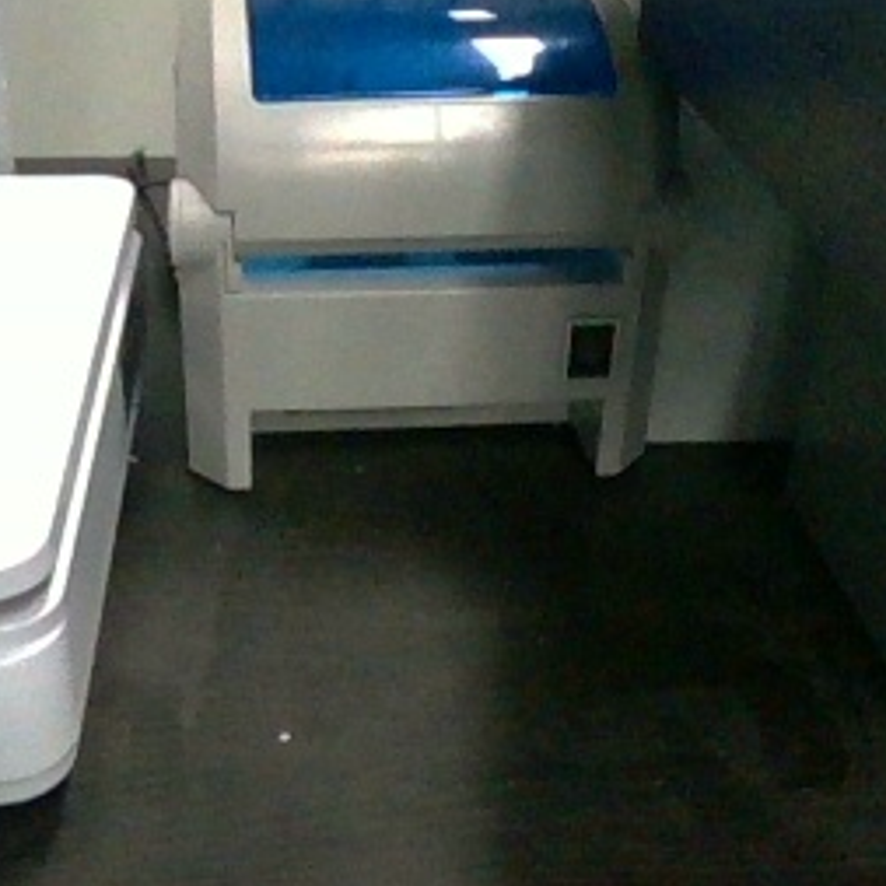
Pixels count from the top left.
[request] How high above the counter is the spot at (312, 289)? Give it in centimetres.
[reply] 8.4 centimetres.
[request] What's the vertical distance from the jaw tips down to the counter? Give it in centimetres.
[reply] 21.8 centimetres.
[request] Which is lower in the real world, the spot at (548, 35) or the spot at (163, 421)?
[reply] The spot at (163, 421).
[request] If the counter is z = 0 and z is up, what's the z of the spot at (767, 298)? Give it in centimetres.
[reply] 7.1 centimetres.
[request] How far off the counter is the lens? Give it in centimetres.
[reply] 28.9 centimetres.
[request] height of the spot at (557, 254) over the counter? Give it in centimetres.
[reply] 9.3 centimetres.
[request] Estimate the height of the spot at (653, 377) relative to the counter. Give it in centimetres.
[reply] 3.8 centimetres.
